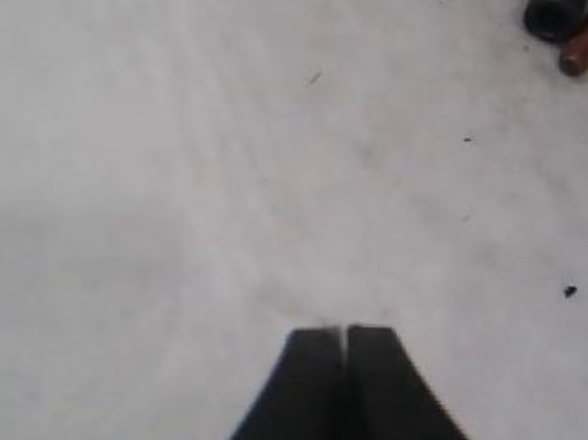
Between the surface at (311,72) and the surface at (361,233), what's the distance? Report lengths in cm. Number only. Answer: 4.9
What is the distance between the camera and the worktop at (33,118)? Report lengths in cm. Number only. Answer: 21.2
Let me know the depth of the surface at (281,108). Report lengths in cm. Number only. Answer: 23.1
Which of the surface at (301,95) and the surface at (61,324) is at the greater distance from the camera? Answer: surface at (301,95)
How far is the surface at (453,394) from where the picture was taken? Report lengths in cm. Number only. Answer: 20.6
Estimate the distance that separates the worktop at (33,118) and the surface at (301,95). Report lengths in cm. Number only. Answer: 6.8
How far does the camera sit from the surface at (16,281)? Report lengths in cm. Number only. Answer: 19.3
Compute the depth of the surface at (361,233) in camera coordinates. Report lengths in cm. Number only. Answer: 22.0
